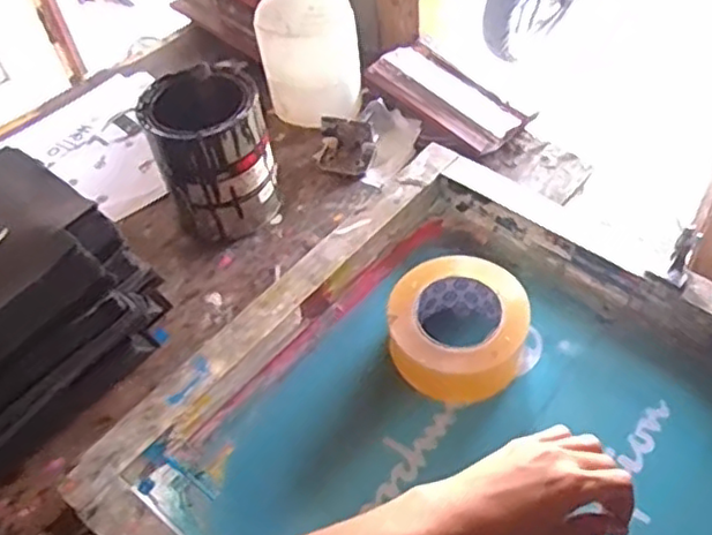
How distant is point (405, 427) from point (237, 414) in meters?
0.146

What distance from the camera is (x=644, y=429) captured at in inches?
22.87

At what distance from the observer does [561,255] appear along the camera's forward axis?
0.676 m

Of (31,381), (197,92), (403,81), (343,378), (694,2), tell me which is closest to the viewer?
(31,381)

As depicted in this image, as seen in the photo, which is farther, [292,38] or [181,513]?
[292,38]

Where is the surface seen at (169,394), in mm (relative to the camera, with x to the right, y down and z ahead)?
(-149, 102, 609)

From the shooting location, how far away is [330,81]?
2.626 ft

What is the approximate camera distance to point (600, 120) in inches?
82.87

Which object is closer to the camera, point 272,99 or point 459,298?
point 459,298

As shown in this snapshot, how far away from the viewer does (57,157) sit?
0.864 m

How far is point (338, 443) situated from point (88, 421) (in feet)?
0.717

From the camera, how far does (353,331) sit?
2.251 feet

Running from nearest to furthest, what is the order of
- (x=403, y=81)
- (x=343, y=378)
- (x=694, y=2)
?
(x=343, y=378), (x=403, y=81), (x=694, y=2)

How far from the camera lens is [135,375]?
67.0cm

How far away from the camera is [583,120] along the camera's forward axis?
2.096m

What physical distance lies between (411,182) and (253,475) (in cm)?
31.8

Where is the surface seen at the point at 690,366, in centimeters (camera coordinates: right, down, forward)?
(30.1, 8.9, 62.2)

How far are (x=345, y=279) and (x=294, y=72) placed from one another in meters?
0.260

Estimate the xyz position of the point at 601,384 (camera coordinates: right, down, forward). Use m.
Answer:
(0.215, 0.102, 0.612)

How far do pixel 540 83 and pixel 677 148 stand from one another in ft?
1.665

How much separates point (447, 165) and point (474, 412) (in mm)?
267

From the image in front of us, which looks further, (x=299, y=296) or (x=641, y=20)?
(x=641, y=20)

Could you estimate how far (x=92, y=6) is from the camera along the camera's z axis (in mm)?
2059
